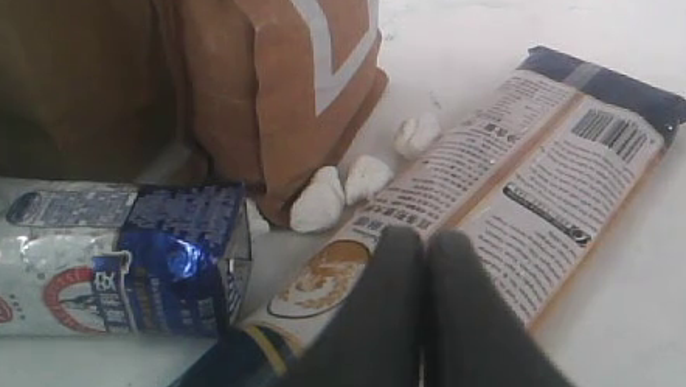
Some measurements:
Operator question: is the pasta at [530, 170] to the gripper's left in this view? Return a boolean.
false
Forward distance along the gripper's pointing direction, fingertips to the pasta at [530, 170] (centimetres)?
approximately 21.3cm
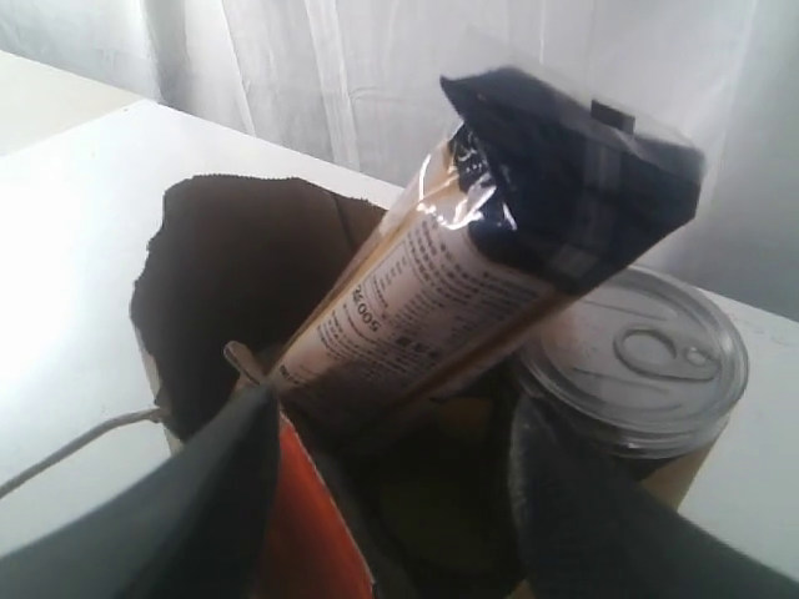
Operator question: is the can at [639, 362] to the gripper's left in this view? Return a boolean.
false
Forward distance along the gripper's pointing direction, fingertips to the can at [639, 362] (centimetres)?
approximately 7.5cm
